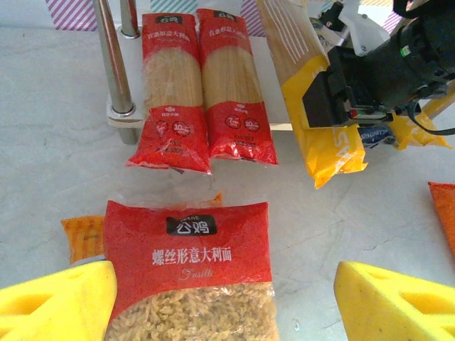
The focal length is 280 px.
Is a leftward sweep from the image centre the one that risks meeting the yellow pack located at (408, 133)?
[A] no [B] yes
A

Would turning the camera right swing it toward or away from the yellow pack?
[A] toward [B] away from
A

